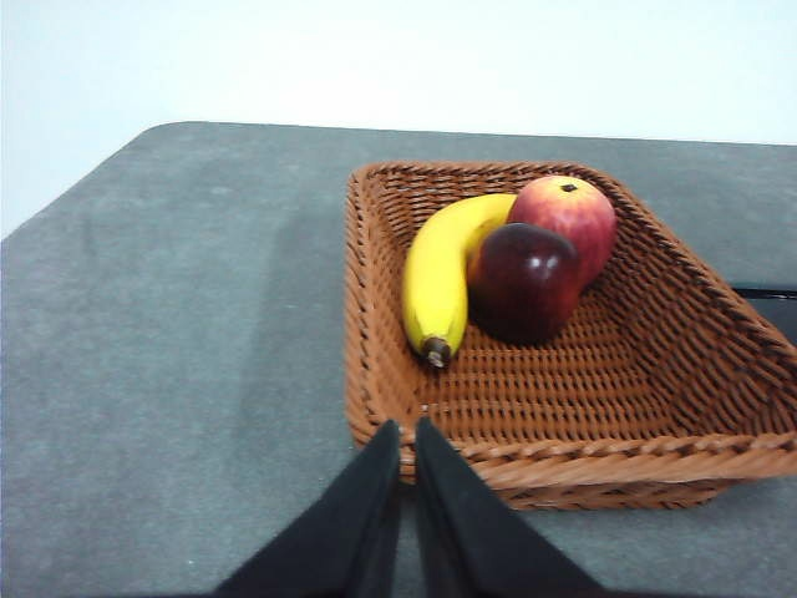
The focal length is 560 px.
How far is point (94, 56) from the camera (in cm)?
64.1
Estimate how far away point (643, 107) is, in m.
0.70
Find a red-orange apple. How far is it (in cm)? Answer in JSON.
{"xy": [568, 206], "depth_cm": 34.0}
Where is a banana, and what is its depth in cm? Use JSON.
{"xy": [436, 287], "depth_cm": 30.4}
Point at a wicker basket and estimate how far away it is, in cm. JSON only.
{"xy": [660, 401], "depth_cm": 29.1}
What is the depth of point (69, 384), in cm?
29.8
